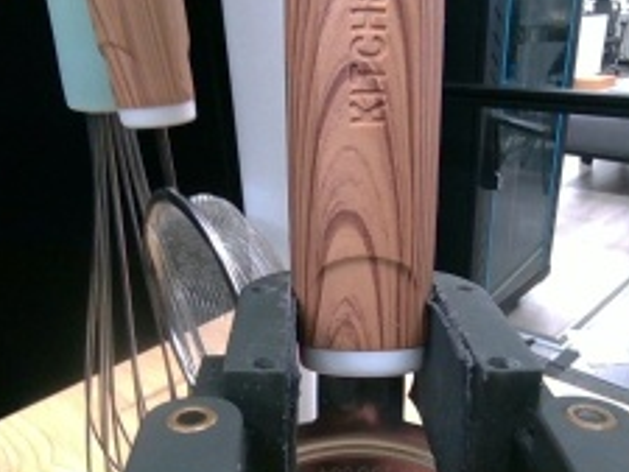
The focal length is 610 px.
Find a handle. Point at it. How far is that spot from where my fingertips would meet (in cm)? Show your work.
Where the fingertips would meet: pixel (370, 342), depth ≈ 11.2 cm
Handle: pixel (362, 15), depth ≈ 8.6 cm
Ahead = object depth − fingertip depth = 8.6 − 11.2 = -2.6 cm
Right of the fingertips ≈ -0.3 cm
Down from the fingertips ≈ -4.8 cm
Distance = √(ahead² + right² + down²) = √((-2.6)² + (-0.3)² + (-4.8)²) = 5.5 cm
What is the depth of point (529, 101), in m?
1.12
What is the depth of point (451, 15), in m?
1.36
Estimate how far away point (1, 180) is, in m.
1.10
